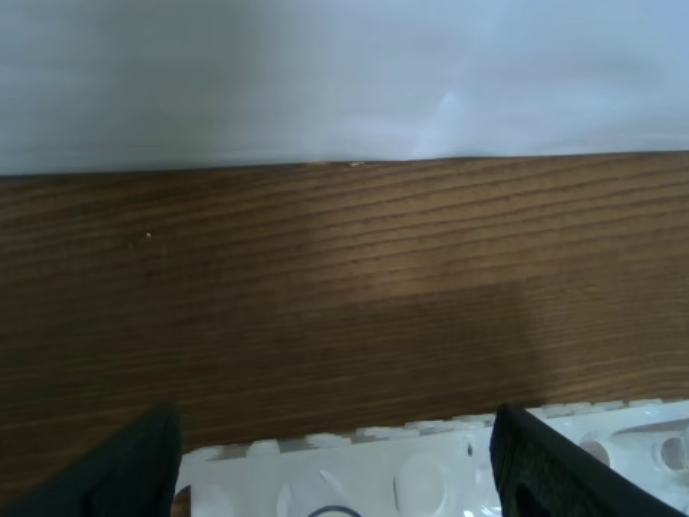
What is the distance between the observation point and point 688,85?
0.819 feet

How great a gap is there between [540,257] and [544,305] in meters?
0.03

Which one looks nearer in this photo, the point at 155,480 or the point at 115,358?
the point at 155,480

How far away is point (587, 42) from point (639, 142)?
0.12 metres

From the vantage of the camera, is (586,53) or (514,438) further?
(586,53)

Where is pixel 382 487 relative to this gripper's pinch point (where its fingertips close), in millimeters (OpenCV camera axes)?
(13, 30, 37)

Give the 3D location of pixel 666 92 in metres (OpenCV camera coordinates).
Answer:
(0.173, -0.089, 0.252)

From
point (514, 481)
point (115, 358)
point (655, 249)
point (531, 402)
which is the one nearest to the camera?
point (514, 481)

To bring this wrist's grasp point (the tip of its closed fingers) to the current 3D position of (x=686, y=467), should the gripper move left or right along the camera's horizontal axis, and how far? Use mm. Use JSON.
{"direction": "right", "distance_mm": 109}

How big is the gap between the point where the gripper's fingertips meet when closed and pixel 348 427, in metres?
0.13

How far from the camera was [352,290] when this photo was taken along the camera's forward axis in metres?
0.24

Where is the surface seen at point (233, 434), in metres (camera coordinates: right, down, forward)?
(-0.051, 0.081, 0.212)

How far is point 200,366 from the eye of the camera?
22.0cm

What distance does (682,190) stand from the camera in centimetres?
30.3

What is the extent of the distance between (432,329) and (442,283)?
26 millimetres

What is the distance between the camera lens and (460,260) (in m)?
0.26

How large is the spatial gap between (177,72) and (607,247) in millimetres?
253

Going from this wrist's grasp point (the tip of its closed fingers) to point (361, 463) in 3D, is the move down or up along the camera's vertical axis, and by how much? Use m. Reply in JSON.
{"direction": "down", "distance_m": 0.023}

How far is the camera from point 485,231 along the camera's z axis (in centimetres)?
26.9

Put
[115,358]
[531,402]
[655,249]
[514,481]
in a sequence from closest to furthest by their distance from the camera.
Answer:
[514,481] → [115,358] → [531,402] → [655,249]

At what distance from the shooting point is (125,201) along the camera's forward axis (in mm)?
240

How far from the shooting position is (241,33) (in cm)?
18.1

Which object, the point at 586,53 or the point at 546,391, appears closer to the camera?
the point at 586,53

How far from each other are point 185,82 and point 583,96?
0.657ft

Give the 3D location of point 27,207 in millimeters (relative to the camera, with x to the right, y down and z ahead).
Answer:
(-162, -26, 233)

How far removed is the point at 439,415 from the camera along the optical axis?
229mm

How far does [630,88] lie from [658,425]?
0.18m
